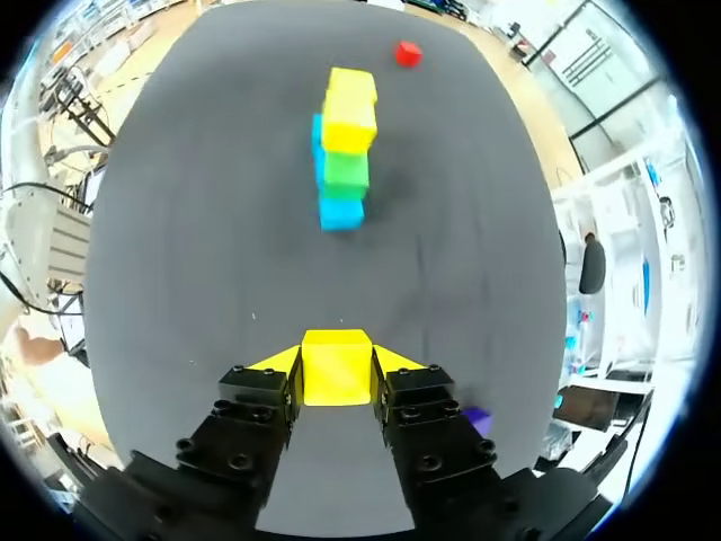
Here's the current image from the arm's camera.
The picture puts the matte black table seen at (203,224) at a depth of 18 centimeters.
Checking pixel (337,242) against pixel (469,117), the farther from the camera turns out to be pixel (469,117).
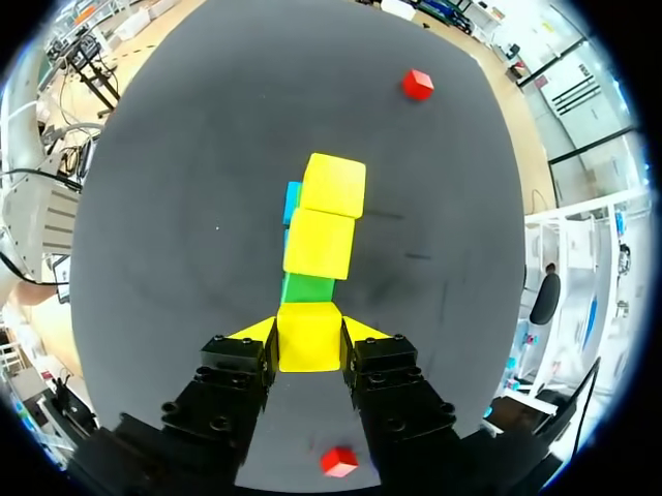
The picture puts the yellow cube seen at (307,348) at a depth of 9 centimeters.
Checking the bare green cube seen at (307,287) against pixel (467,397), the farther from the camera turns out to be pixel (467,397).
